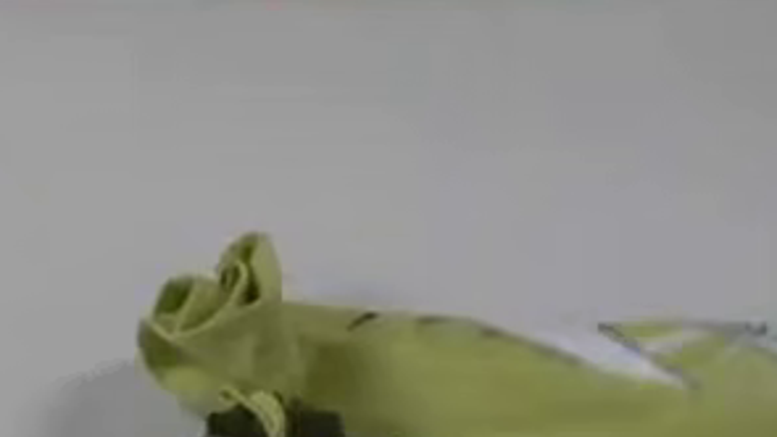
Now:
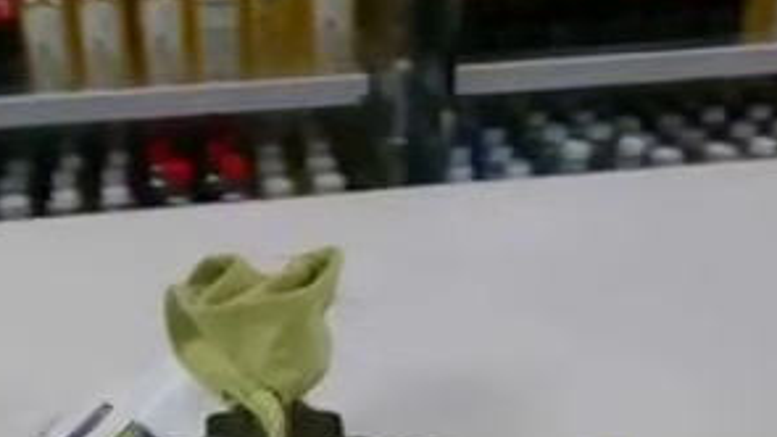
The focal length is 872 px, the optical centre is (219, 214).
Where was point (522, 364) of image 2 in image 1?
[665, 140]
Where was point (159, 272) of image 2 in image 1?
[257, 35]
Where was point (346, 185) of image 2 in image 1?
hidden
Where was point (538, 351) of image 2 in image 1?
[684, 130]
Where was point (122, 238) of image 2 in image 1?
[219, 6]
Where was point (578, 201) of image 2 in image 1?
[737, 6]
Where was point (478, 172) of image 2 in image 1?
hidden
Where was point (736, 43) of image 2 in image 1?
out of view
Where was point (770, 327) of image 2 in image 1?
out of view
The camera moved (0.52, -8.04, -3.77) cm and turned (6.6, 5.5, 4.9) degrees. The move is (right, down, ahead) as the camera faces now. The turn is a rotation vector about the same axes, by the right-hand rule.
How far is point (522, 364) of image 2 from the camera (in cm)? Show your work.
Same point in image 1: (665, 140)
Lens distortion: small
Corrected for the turn = (665, 140) rotated by (-6.6, -5.5, -4.9) degrees = (559, 209)
Shift in y = 209 - 364 = -155 px
Pixels from centre = 209 - 214 = -5 px
Depth = (focal length * move down - pixels from centre * move ahead) / shift = (872 * (-8.04) - (-5) * (-3.77)) / (-155) = (-7010.88 - 18.85) / (-155) = -7029.73 / (-155) = 45.4 cm
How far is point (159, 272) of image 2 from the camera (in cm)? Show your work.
Same point in image 1: (257, 35)
Lens distortion: small
Corrected for the turn = (257, 35) rotated by (-6.6, -5.5, -4.9) degrees = (162, 139)
Shift in y = 139 - 272 = -133 px
Pixels from centre = 139 - 214 = -75 px
Depth = (focal length * move down - pixels from centre * move ahead) / shift = (872 * (-8.04) - (-75) * (-3.77)) / (-133) = (-7010.88 - 282.75) / (-133) = -7293.63 / (-133) = 54.8 cm
